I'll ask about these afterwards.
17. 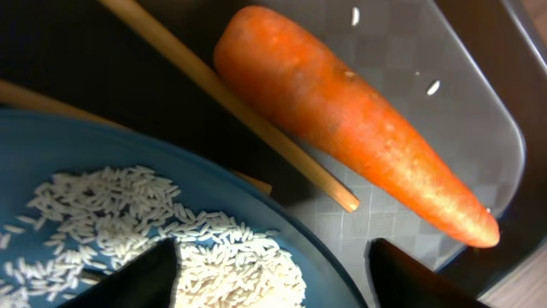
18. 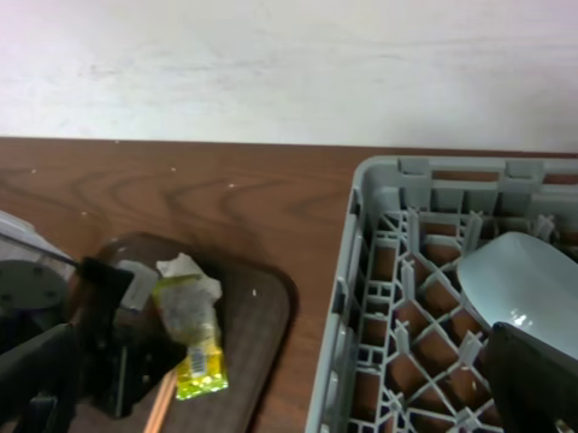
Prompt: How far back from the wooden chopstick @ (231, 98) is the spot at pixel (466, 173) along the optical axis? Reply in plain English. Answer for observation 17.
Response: 26mm, approximately.

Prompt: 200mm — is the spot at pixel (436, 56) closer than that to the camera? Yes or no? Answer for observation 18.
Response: No

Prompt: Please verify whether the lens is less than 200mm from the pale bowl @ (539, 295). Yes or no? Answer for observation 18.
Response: No

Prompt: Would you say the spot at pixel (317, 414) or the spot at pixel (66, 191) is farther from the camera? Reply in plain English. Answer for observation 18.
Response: the spot at pixel (66, 191)

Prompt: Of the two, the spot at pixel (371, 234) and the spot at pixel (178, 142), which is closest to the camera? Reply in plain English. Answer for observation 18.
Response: Closer: the spot at pixel (371, 234)

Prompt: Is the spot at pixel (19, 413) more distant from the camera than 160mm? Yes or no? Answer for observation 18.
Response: No

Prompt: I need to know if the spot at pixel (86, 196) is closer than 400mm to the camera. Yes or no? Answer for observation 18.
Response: No

